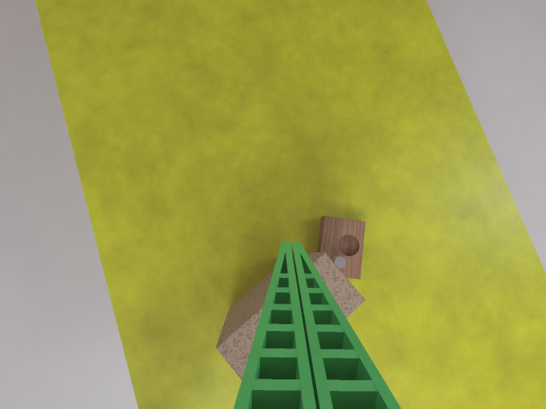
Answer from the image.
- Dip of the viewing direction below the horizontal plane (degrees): 80°
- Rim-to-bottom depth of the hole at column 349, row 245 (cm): 1.0 cm
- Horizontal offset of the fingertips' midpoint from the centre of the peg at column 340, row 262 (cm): 11.2 cm
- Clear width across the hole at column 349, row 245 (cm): 3.2 cm
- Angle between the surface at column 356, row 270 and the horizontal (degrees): 0°
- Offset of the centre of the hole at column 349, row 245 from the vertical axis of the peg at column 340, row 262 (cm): 3.2 cm
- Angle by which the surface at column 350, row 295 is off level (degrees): 0°
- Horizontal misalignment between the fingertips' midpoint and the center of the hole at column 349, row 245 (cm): 13.4 cm
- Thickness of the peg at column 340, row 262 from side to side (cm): 1.6 cm
